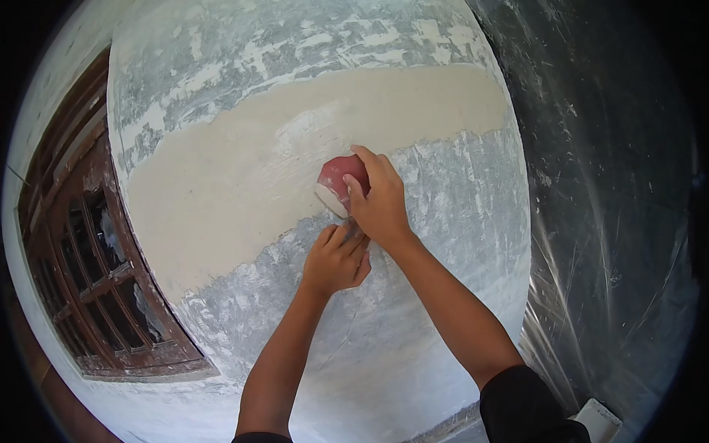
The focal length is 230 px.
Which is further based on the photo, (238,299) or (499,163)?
(499,163)

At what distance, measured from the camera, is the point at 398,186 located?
29.5cm

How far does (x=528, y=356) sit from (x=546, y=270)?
0.629m

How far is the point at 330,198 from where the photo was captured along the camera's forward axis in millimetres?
359

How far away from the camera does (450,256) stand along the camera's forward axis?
0.454 metres

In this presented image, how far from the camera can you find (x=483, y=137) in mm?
417

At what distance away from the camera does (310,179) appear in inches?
14.29

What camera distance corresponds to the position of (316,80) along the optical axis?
12.89 inches

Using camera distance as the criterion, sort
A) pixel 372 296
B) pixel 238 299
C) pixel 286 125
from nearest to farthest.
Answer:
pixel 286 125 < pixel 238 299 < pixel 372 296

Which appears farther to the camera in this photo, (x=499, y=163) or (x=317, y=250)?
(x=499, y=163)

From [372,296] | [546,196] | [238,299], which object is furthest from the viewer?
[546,196]

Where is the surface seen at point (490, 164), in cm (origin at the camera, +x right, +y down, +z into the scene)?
(29.9, -12.6, 43.3)

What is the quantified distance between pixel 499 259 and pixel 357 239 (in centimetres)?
38.9

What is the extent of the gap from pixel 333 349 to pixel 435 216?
0.348 m

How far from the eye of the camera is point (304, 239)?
15.01 inches

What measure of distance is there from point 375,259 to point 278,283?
18.2 cm

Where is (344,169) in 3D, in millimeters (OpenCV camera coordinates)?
(-15, -75, 328)

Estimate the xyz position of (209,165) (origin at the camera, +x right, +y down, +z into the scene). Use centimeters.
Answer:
(-24.0, -9.5, 31.8)

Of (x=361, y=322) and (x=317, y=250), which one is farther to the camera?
(x=361, y=322)

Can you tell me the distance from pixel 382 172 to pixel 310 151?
0.137 m

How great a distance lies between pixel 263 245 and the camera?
366 millimetres

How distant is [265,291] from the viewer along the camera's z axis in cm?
38.1

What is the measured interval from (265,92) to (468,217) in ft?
1.500
